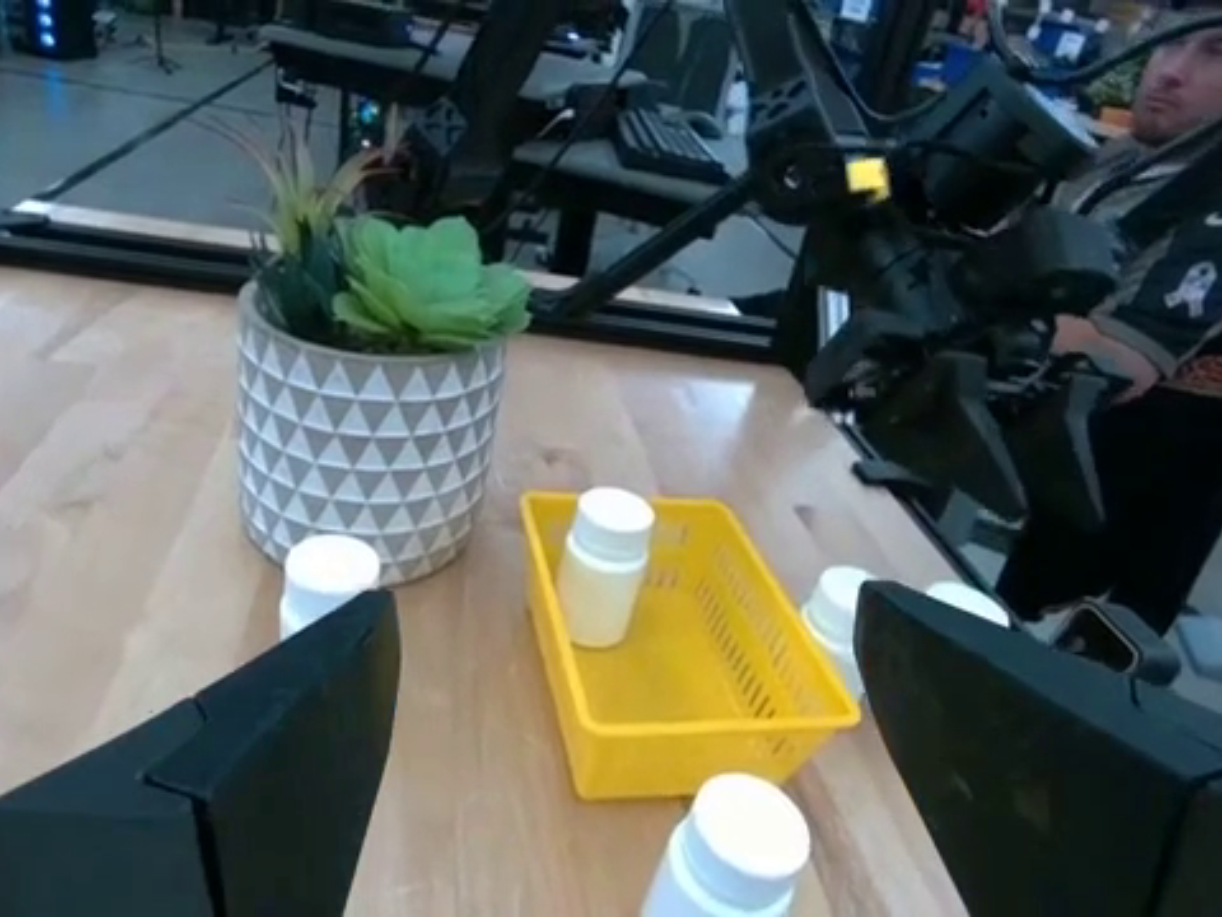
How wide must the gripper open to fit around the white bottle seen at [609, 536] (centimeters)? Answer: 3.8 centimeters
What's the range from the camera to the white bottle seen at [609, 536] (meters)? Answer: 0.379 meters
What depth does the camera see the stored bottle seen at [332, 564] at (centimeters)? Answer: 32.0 centimeters
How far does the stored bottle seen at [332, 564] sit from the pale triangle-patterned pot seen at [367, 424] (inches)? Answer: 2.9 inches
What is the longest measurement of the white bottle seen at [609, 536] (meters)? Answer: 0.080 meters
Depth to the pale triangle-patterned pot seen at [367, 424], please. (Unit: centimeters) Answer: 36.7 centimeters
